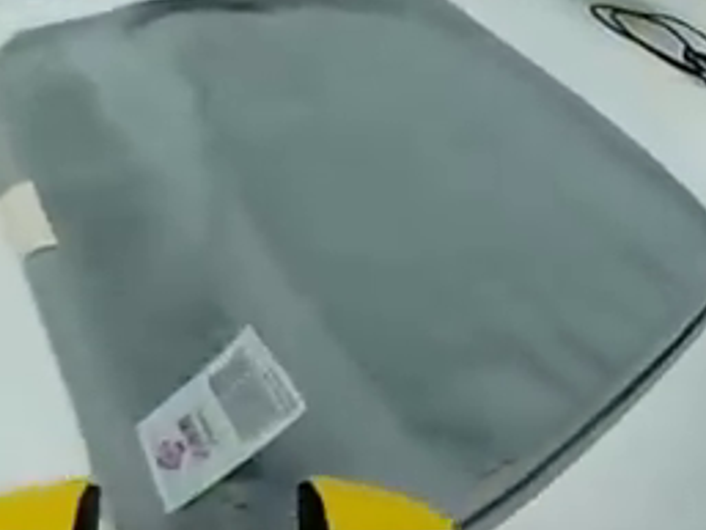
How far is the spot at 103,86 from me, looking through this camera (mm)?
~286 mm.

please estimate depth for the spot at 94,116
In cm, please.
~26.4 cm.

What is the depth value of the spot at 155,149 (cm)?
~25.6 cm.

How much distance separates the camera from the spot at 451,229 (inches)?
~10.5 in.

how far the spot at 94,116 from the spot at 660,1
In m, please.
~1.084 m.

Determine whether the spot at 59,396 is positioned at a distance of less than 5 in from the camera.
No.

